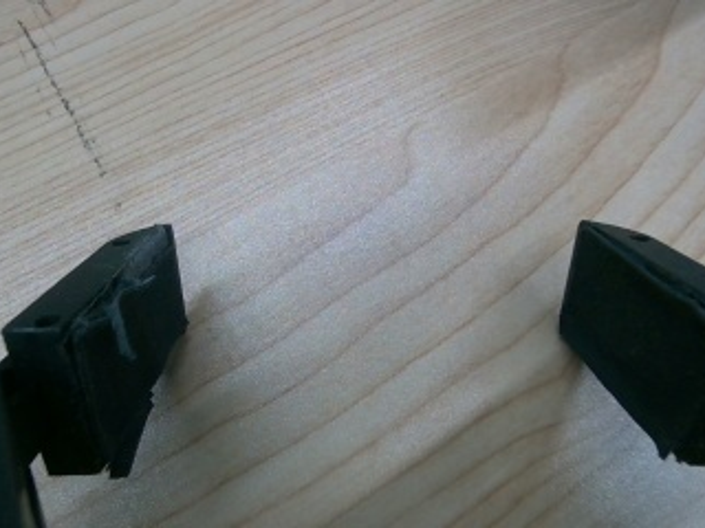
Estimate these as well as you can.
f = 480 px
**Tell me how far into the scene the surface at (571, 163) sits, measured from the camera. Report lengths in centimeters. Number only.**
12.6

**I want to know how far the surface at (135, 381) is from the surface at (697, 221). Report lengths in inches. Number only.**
5.2

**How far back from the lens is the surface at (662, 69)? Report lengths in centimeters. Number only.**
14.0

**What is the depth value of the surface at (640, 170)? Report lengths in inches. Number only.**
5.0

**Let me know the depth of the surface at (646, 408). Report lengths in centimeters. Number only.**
7.7

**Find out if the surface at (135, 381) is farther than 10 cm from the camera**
nope

